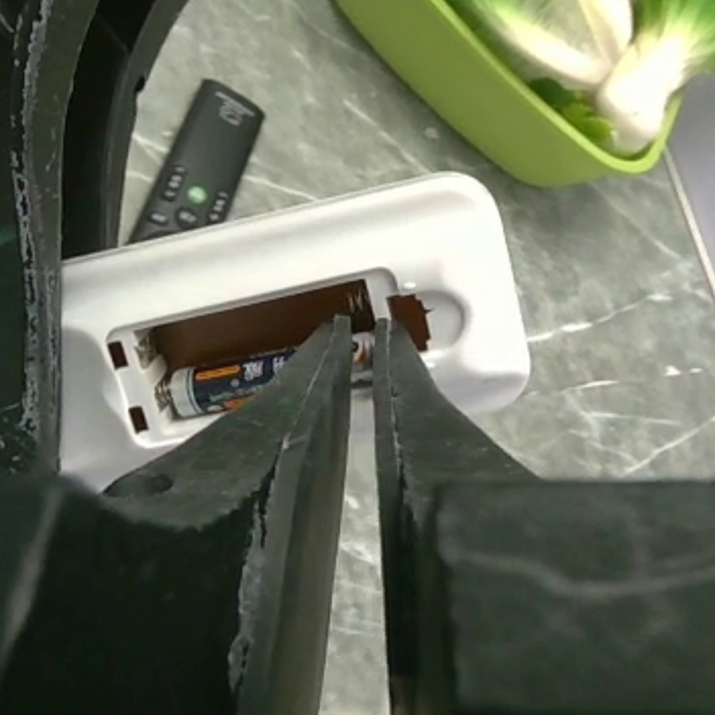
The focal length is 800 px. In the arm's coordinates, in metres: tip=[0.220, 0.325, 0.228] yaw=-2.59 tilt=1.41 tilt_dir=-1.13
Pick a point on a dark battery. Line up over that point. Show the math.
Dark battery: at (212, 390)
Where the gripper would land: (55, 517)
Error right in the image ≈ -0.016 m (measured in the arm's xy plane; from this camera angle, the point appears right of the landing spot)
Error up in the image ≈ -0.004 m
Image right, in the arm's axes = (cos(yaw), sin(yaw)) = (cos(-2.59), sin(-2.59)) = (-0.852, -0.524)
Image up, in the arm's axes = (-sin(yaw), cos(yaw)) = (0.524, -0.852)
Move = error right × image right + error up × image up = -0.016 × (-0.852, -0.524) + (-0.004) × (0.524, -0.852) = (0.012, 0.012) m
Goal = tip + move = (0.220, 0.325) + (0.012, 0.012) = (0.232, 0.337) m
Distance to move = √(0.012² + 0.012²) = 0.017 m
Lined up to begin with (within 0.02 m)? 0.017 < 0.02, so yes
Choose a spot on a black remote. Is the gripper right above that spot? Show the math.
Black remote: at (194, 192)
Where the gripper would land: (55, 517)
Error right in the image ≈ 0.033 m
Error up in the image ≈ 0.155 m
Image right, in the arm's axes = (cos(yaw), sin(yaw)) = (cos(-2.59), sin(-2.59)) = (-0.852, -0.524)
Image up, in the arm's axes = (-sin(yaw), cos(yaw)) = (0.524, -0.852)
Move = error right × image right + error up × image up = 0.033 × (-0.852, -0.524) + 0.155 × (0.524, -0.852) = (0.053, -0.149) m
Goal = tip + move = (0.220, 0.325) + (0.053, -0.149) = (0.273, 0.176) m
Distance to move = √(0.053² + (-0.149)²) = 0.158 m
Lined up (within 0.02 m)? 0.158 ≥ 0.02, so no
